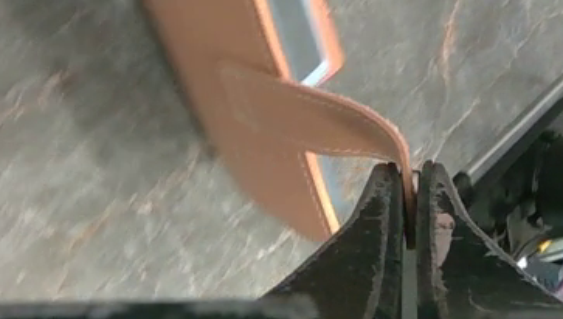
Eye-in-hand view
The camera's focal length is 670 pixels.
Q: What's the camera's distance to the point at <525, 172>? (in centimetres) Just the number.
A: 42.4
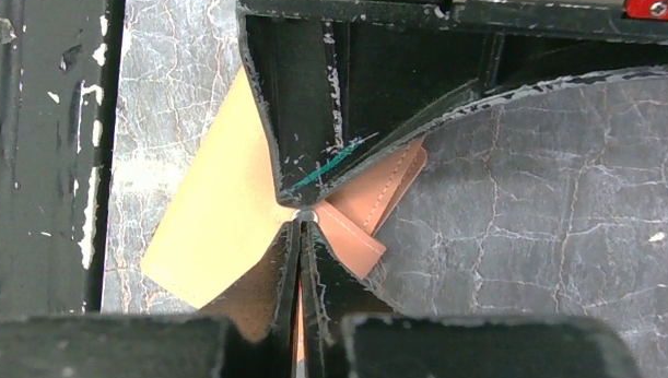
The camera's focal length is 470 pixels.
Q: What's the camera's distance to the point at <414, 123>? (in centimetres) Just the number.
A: 13.2
